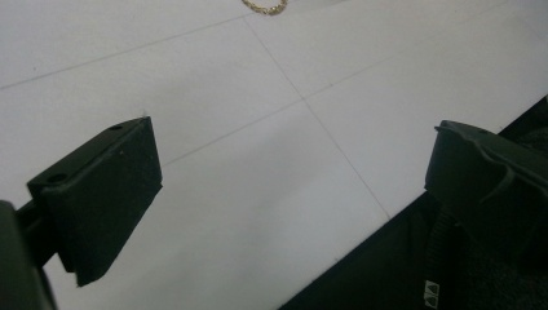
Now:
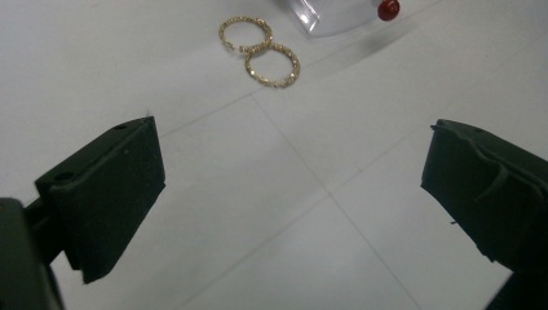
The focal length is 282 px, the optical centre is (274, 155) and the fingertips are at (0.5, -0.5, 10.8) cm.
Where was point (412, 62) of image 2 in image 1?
[389, 8]
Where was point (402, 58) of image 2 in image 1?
[380, 4]
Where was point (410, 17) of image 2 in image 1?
out of view
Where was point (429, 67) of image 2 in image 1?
[403, 14]
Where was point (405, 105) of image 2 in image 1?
[378, 40]
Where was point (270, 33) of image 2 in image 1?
out of view
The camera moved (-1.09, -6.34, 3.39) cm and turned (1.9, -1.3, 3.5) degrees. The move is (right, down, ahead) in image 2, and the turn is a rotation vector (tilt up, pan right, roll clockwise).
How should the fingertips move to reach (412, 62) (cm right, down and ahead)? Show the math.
Match in image 1: (389, 8)
Lens distortion: small
With the camera's turn undone = (389, 8) rotated by (-1.9, 1.3, -3.5) degrees = (386, 12)
Disparity in y = 12 - 62 = -50 px
Pixels from centre = 12 - 155 = -143 px
Depth = (focal length × move down - pixels from centre × move ahead) / disparity = (282 × (-6.34) - (-143) × 3.39) / (-50) = (-1787.88 - (-484.77)) / (-50) = -1303.11 / (-50) = 26.1 cm
Right of the camera ≈ 12.9 cm
Down from the camera ≈ -8.6 cm
From the fingertips = (right, down, depth) - fingertips = (12.9, -8.6, 26.1) - (0.5, -0.5, 10.8) = (12.4, -8.1, 15.3) cm
Between the fingers? no
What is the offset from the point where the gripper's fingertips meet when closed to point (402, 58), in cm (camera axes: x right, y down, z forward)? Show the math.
Match in image 1: (380, 4)
Lens distortion: small
With the camera's turn undone = (380, 4) rotated by (-1.9, 1.3, -3.5) degrees = (376, 8)
Disparity in y = 8 - 58 = -50 px
Pixels from centre = 8 - 155 = -147 px
Depth = (focal length × move down - pixels from centre × move ahead) / disparity = (282 × (-6.34) - (-147) × 3.39) / (-50) = (-1787.88 - (-498.33)) / (-50) = -1289.55 / (-50) = 25.8 cm
Right of the camera ≈ 11.9 cm
Down from the camera ≈ -8.9 cm
From the fingertips = (right, down, depth) - fingertips = (11.9, -8.9, 25.8) - (0.5, -0.5, 10.8) = (11.4, -8.4, 15.0) cm
Between the fingers? no
